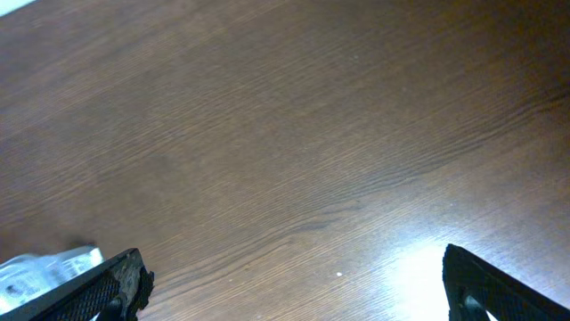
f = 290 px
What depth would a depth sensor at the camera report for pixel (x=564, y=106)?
It's about 36.0 cm away.
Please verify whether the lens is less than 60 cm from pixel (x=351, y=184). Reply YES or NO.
YES
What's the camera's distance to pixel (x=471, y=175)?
35.6 cm or so.
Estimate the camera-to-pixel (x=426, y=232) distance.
It's about 35.2 cm away.
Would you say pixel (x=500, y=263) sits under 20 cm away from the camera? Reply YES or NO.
NO
